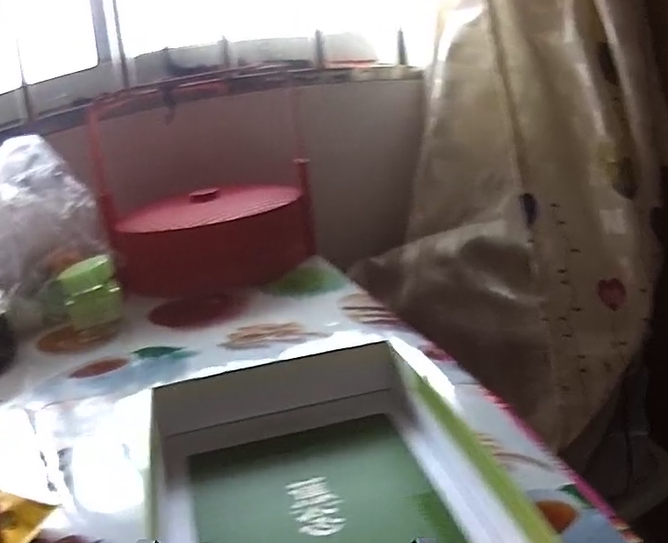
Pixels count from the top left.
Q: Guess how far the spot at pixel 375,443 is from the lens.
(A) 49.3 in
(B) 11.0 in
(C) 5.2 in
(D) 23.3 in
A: (B)
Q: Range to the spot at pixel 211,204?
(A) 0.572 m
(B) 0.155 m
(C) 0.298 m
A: (A)
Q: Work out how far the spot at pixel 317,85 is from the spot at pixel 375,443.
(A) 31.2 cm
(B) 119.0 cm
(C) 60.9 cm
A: (C)
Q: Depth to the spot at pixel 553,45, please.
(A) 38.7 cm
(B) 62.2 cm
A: (B)
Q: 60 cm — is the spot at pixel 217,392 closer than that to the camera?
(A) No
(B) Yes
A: (B)
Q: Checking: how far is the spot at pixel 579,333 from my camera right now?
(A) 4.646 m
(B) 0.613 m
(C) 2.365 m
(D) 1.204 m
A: (B)
